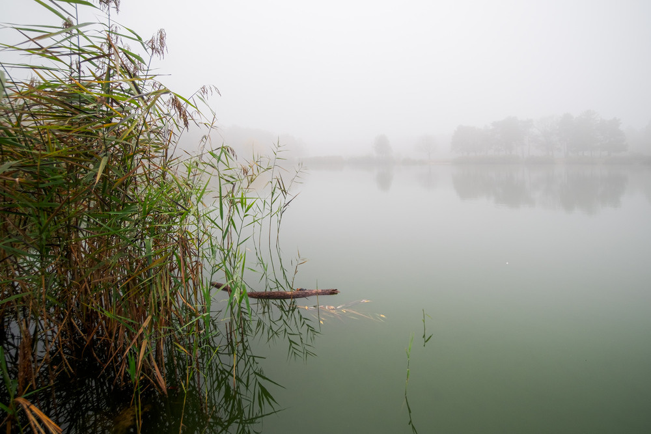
the driftwood log length estimate - 1.40 meters
camera depth of the driftwood log - 3.97 meters
